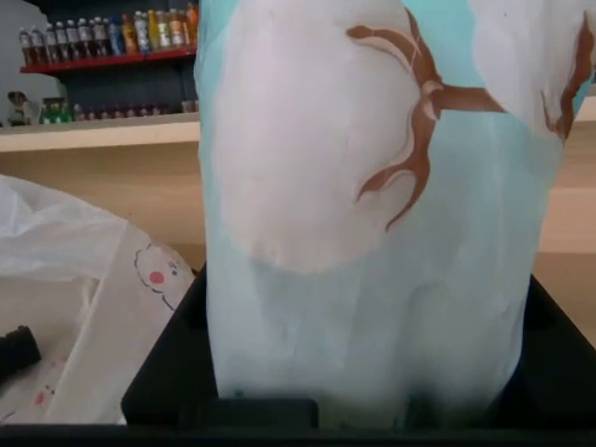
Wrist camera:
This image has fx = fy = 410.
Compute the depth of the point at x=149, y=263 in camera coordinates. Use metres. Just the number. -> 0.317
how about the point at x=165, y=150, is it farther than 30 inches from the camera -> no
